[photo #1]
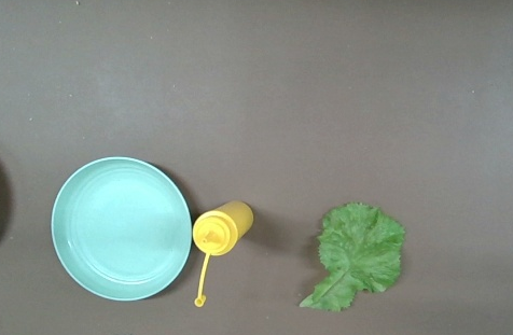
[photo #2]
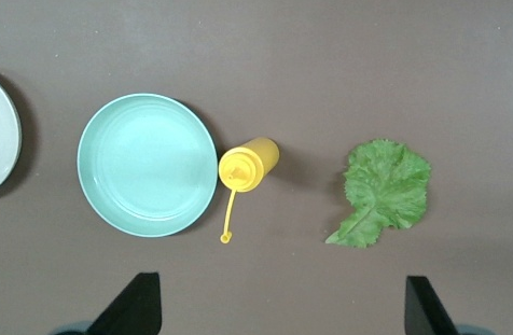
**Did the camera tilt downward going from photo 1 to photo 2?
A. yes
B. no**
A

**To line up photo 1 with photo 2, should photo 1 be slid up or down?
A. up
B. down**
A

